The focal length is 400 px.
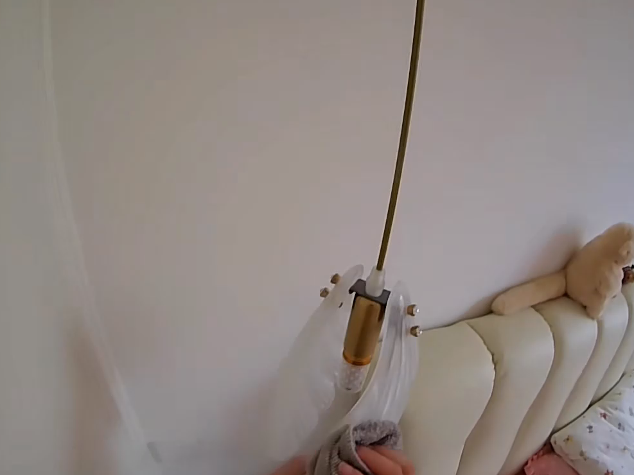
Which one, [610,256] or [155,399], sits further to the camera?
[610,256]

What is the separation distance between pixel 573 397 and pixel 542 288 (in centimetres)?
36.0

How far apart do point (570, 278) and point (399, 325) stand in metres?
0.66

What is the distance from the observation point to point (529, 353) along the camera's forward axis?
26.46 inches

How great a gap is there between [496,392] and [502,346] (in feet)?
0.30

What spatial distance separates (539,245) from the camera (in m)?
0.74

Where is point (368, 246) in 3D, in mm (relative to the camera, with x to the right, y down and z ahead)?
(82, 14, 631)

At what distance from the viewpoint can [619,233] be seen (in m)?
0.66

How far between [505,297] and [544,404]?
30.8cm

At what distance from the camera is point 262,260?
1.919ft

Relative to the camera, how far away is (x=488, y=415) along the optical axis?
2.249 ft

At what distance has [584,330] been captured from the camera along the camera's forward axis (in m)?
0.73

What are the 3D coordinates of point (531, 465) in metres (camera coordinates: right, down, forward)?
(0.610, 0.612, 0.843)

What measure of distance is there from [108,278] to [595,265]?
2.963ft

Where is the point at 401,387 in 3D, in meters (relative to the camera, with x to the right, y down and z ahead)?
(0.075, 0.127, 0.319)

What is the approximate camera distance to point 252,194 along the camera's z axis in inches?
22.17

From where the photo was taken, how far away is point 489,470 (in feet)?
2.59

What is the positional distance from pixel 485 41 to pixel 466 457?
835 mm

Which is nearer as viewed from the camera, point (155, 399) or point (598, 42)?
point (155, 399)

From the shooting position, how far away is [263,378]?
0.67 m
